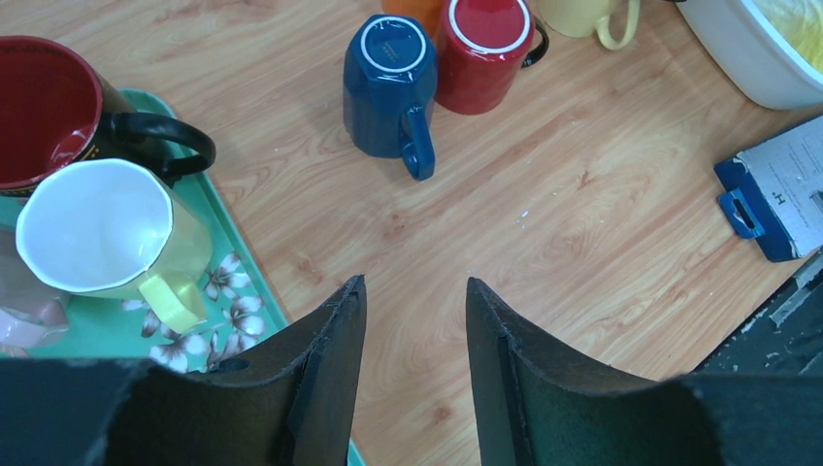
Q1. Before grasping, the arm should get the green tray at column 115, row 330 into the image centre. Should the camera yaw left or right?
A1. left

Q2. If you swept your gaze across the photo from one side edge to the other, which edge, left or right, should you start from to reach the green tray at column 115, row 330 as early as possible?
A2. left

